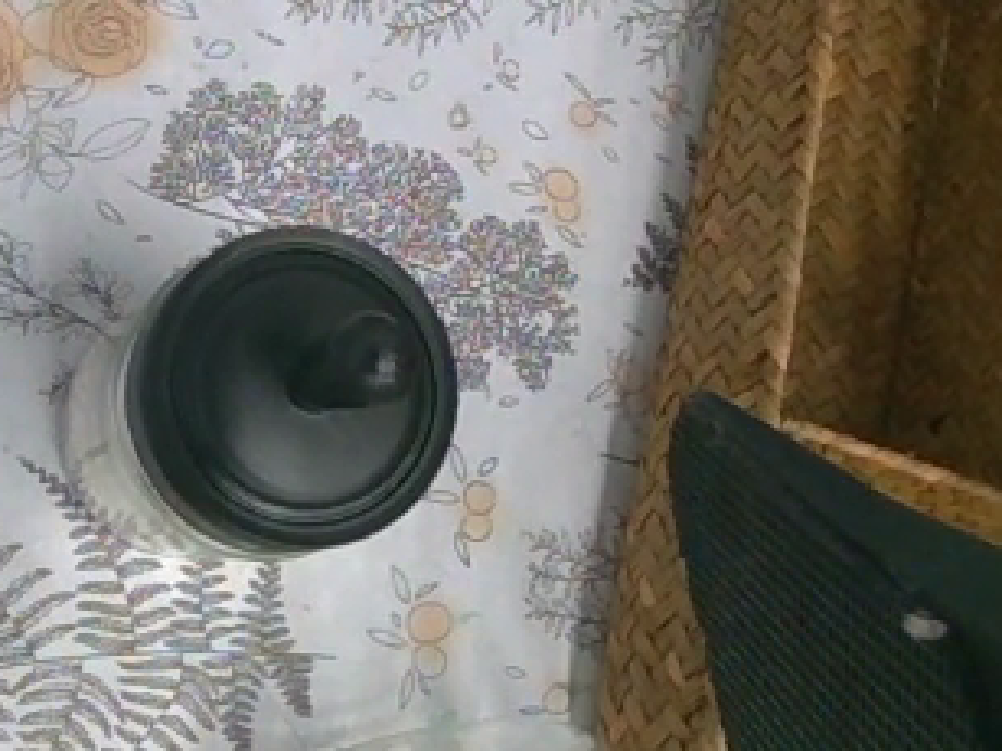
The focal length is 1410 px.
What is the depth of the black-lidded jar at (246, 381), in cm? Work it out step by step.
True size ≈ 6.1 cm
Edge pixels: (164, 287), (377, 531)
Size in the image = √((377 − 164)² + (531 − 287)²) = 324 px
Distance from the camera = focal length × true size ÷ size in the image = 1410 × 6.1 ÷ 324 = 26.5 cm
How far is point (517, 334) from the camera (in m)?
0.402
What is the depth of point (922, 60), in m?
0.468
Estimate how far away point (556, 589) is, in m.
0.389
